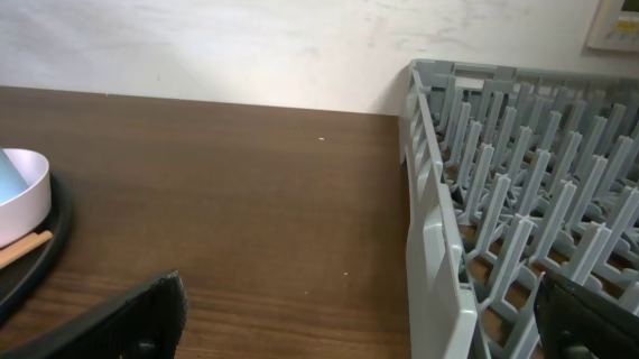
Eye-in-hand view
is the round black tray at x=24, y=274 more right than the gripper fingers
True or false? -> false
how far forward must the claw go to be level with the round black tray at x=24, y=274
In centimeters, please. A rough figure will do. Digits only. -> 15
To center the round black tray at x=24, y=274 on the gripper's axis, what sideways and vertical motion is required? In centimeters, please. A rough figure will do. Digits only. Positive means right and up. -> (-27, -14)
